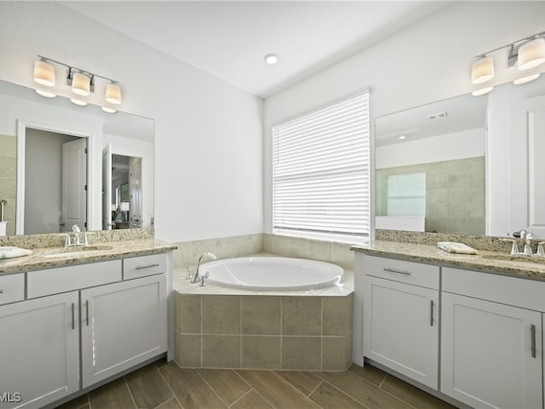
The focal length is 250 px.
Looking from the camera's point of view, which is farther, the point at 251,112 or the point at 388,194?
the point at 251,112

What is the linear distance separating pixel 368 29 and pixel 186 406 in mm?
2963

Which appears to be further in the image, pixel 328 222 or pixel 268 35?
pixel 328 222

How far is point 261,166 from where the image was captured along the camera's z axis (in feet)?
10.6

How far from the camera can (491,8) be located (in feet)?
5.61

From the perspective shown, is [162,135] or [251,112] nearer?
[162,135]

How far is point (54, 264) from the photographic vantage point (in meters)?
1.25

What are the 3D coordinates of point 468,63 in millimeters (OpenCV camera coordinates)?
(1390, -1000, 1812)

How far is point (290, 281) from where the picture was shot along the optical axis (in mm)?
2625

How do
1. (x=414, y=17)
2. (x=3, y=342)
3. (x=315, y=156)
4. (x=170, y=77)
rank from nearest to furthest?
1. (x=3, y=342)
2. (x=414, y=17)
3. (x=170, y=77)
4. (x=315, y=156)

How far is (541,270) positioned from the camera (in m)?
1.17

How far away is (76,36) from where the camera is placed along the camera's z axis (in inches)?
71.2

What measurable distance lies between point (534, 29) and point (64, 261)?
3083mm

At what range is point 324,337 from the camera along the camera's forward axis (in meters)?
1.69

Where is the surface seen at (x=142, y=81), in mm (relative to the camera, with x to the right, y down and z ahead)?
(-1180, -1105, 2158)

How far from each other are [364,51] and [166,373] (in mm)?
3086

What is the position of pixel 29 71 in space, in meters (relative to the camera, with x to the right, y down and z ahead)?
(-1.70, -0.93, 1.63)

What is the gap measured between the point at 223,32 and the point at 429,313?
99.0 inches

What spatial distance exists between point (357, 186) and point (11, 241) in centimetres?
272

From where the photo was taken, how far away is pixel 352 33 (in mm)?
2094

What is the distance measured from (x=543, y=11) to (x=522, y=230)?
1330 mm

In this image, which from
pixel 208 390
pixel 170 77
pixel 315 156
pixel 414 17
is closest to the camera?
pixel 208 390

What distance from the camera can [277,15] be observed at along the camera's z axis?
186cm
